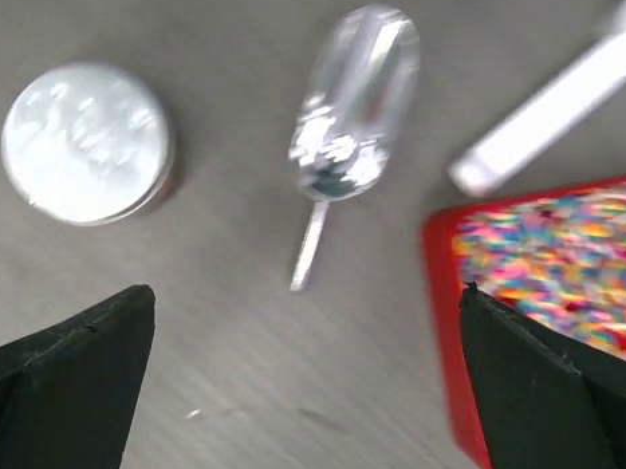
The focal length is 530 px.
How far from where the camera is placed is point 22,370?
84 mm

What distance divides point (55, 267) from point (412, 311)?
0.241m

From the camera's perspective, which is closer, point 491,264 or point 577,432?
point 577,432

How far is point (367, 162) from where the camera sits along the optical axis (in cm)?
33.4

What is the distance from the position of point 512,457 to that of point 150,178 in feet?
0.748

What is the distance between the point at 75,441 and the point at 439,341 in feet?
1.003

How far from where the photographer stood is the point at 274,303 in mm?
358

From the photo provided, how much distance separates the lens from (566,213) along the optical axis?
0.371 metres

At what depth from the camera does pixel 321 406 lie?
0.364m

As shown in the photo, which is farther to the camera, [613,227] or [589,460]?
[613,227]

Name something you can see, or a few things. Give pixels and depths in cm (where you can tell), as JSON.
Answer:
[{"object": "red tray", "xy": [453, 319]}, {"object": "metal scoop", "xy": [353, 103], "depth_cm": 31.8}]

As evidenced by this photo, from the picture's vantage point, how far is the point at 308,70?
360mm

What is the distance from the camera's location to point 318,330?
36.3 cm

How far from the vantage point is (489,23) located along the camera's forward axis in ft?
1.242

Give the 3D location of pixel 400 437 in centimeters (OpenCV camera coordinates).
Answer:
(6.2, 14.5, 37.3)

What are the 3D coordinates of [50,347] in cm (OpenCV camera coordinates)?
(-4.7, 2.0, 9.4)

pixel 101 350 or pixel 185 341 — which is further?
pixel 185 341

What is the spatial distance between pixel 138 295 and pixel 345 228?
0.240 meters
